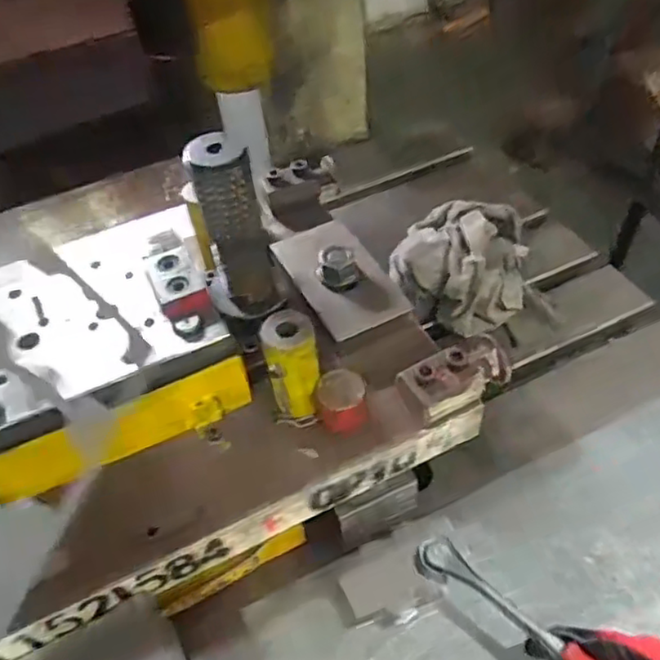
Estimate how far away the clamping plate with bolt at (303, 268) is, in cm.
61.7
